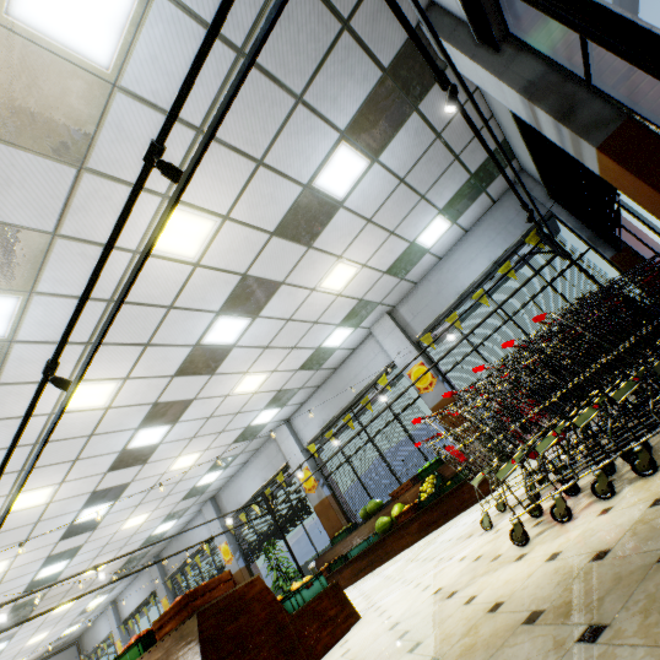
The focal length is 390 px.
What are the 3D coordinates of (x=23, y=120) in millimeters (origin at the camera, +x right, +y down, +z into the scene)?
(-2680, -1832, 3674)

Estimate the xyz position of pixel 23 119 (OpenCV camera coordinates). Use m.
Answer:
(-2.68, -1.84, 3.67)

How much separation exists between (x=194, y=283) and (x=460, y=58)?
15.3 ft

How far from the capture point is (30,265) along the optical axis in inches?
184

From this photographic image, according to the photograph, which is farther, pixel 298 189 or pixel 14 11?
pixel 298 189

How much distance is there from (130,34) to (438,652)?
200 inches

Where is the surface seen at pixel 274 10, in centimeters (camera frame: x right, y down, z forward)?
(-27, -160, 205)

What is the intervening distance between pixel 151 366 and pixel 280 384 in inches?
159

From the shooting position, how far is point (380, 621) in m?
3.47

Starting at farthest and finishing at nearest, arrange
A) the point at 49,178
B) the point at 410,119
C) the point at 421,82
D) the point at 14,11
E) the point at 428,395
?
the point at 428,395, the point at 410,119, the point at 421,82, the point at 49,178, the point at 14,11

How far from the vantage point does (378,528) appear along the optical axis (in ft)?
29.0

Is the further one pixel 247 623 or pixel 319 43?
pixel 319 43

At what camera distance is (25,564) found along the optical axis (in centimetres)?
1076

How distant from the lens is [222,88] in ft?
14.1

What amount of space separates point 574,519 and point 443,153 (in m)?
6.30

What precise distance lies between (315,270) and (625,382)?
585 cm

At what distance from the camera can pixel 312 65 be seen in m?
4.61

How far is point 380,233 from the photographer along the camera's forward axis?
7826mm

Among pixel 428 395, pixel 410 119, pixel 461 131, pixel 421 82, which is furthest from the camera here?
pixel 428 395

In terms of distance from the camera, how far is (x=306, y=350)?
392 inches

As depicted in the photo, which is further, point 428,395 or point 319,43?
point 428,395

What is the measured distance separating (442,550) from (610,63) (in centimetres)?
559

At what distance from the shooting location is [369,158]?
6.16m
